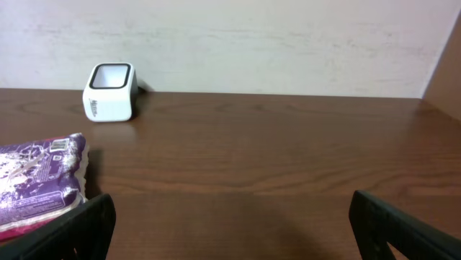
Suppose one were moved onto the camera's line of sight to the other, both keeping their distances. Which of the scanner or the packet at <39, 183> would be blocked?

The scanner.

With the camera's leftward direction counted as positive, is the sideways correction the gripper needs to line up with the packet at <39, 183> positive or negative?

Positive.

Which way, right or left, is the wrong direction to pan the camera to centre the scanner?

Right.

